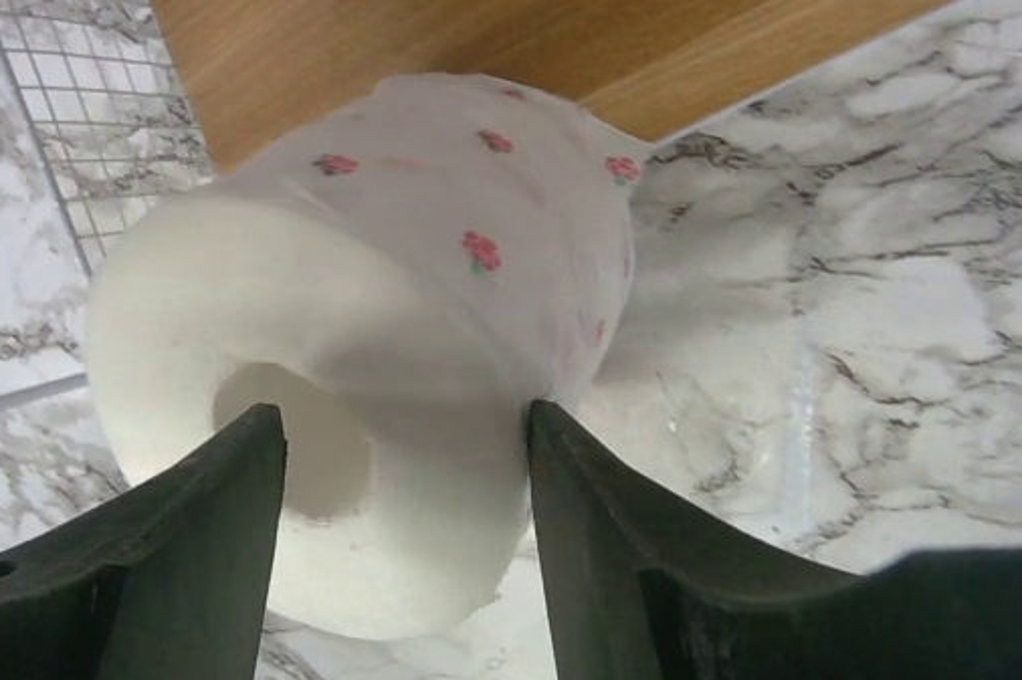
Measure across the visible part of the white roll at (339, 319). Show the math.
Actual span: about 8.4 cm
Endpoints: (135, 228), (526, 403)
Apparent span = sqrt((526 - 135)^2 + (403 - 228)^2) = 428 px
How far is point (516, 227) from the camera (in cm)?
16.8
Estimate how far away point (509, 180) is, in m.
0.178
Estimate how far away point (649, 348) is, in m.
0.250
